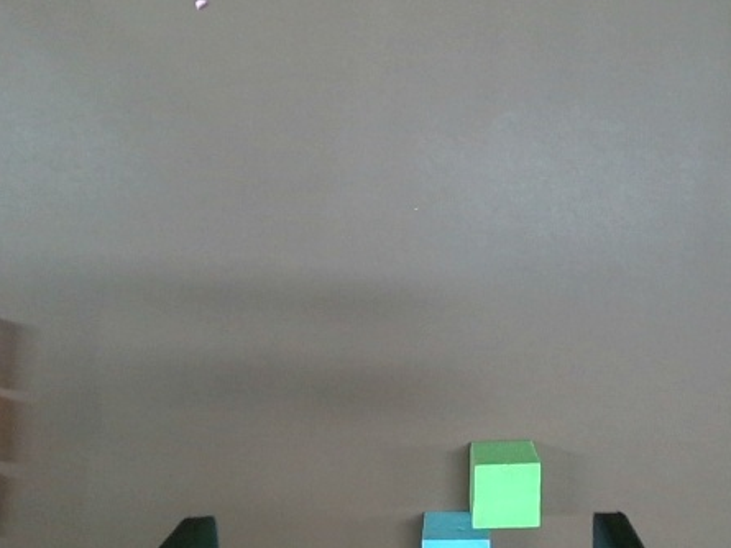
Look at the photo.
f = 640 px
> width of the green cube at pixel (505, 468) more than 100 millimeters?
nope
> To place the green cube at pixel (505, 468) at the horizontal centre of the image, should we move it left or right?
left
